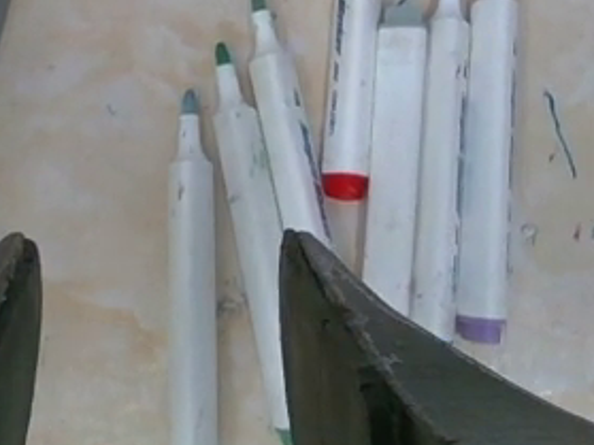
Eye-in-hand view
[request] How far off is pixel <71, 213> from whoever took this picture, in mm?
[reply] 259 mm
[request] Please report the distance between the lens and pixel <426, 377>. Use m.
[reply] 0.09 m
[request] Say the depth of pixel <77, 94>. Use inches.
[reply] 10 in
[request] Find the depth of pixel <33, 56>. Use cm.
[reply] 26 cm
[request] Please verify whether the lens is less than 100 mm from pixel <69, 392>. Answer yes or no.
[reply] no
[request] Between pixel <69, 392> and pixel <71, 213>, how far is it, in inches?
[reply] 2 in
